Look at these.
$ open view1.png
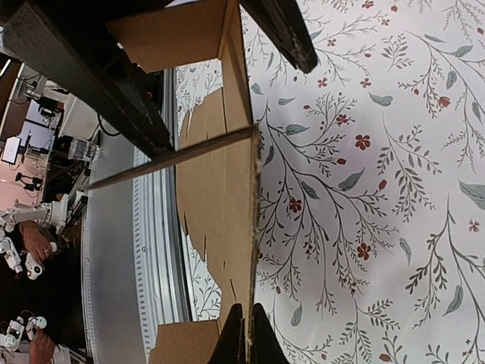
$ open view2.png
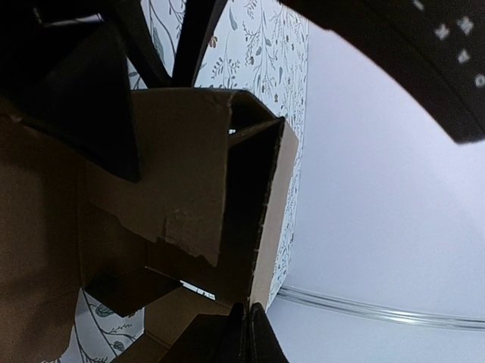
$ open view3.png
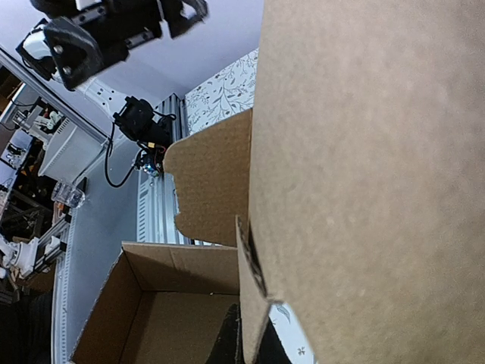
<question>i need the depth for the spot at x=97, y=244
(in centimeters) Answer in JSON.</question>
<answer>{"value_cm": 58.8}</answer>
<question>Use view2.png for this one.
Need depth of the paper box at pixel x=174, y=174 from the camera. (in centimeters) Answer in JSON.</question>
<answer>{"value_cm": 8.6}</answer>
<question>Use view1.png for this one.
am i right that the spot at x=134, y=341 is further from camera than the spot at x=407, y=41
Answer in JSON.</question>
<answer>{"value": true}</answer>
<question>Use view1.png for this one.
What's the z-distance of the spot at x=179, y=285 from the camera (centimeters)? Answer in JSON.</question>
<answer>{"value_cm": 36.6}</answer>
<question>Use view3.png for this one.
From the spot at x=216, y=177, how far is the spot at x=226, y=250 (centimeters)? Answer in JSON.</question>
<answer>{"value_cm": 6.4}</answer>
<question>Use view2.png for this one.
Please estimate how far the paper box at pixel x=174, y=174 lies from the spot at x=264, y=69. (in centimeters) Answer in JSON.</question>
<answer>{"value_cm": 29.9}</answer>
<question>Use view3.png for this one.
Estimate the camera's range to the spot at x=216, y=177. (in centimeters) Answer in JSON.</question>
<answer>{"value_cm": 13.1}</answer>
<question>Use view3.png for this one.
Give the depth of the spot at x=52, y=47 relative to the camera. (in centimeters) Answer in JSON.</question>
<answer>{"value_cm": 15.6}</answer>
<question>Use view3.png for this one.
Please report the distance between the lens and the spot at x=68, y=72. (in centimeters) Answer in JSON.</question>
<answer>{"value_cm": 17.1}</answer>
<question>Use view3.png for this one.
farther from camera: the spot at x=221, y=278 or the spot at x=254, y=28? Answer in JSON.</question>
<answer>{"value": "spot at x=254, y=28"}</answer>
